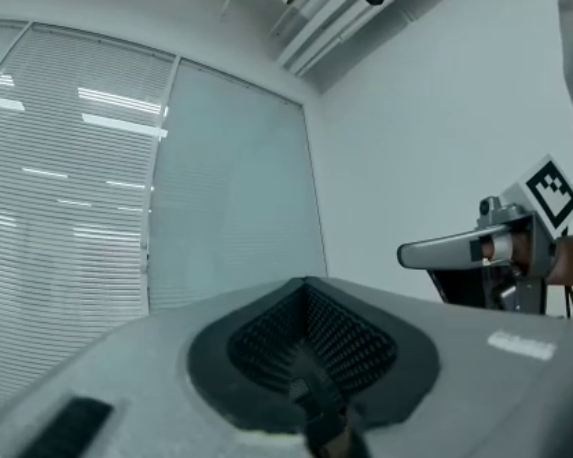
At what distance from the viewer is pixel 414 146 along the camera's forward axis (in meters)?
1.191

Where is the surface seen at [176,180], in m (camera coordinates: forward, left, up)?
(1.000, 0.582, 0.234)

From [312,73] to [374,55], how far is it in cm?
74.7

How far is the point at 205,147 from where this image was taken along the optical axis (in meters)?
1.112

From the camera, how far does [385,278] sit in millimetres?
1365

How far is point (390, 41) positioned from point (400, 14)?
12.78 inches

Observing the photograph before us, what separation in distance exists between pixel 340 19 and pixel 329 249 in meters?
1.896

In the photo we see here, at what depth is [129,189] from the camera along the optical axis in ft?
2.823

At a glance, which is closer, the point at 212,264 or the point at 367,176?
the point at 212,264

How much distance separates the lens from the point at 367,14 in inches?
41.13

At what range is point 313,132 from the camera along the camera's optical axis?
1.689m

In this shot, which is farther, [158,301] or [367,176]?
[367,176]

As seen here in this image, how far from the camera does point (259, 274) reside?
3.972 feet

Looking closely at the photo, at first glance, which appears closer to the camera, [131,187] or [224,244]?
[131,187]

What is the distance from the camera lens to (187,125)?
3.456 ft

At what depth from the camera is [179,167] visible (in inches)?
39.93

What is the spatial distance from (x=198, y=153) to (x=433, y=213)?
4.822ft

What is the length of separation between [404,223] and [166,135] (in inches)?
61.47

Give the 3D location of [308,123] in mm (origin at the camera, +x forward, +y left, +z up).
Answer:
(1669, -195, 938)

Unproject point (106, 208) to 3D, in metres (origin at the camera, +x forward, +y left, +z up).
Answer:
(0.793, 0.832, 0.055)

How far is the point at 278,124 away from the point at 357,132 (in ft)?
2.210
